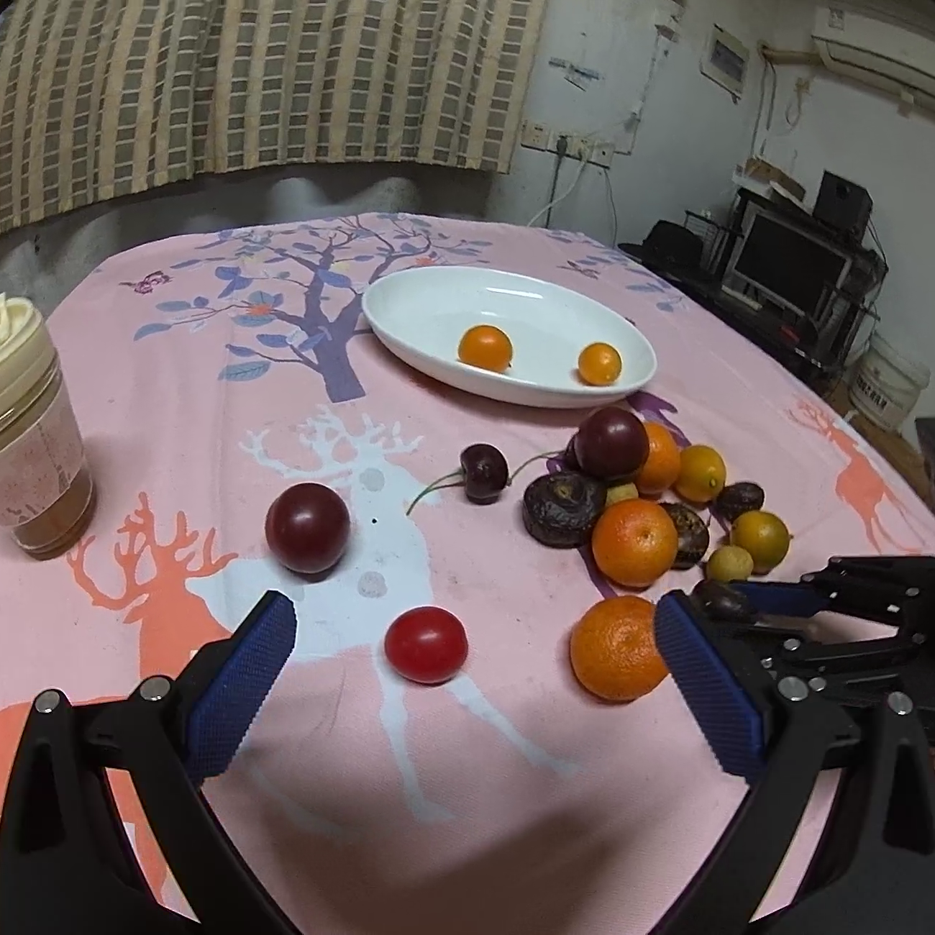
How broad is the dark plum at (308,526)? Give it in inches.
1.5 inches.
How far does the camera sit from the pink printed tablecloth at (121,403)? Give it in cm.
23.7 centimeters.
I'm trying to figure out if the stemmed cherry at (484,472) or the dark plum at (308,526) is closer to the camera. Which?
The dark plum.
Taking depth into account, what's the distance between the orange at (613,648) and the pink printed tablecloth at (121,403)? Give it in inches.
13.1 inches.
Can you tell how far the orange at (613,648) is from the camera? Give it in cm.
15.2 centimeters.
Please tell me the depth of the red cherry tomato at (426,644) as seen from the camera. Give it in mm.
149 millimeters.
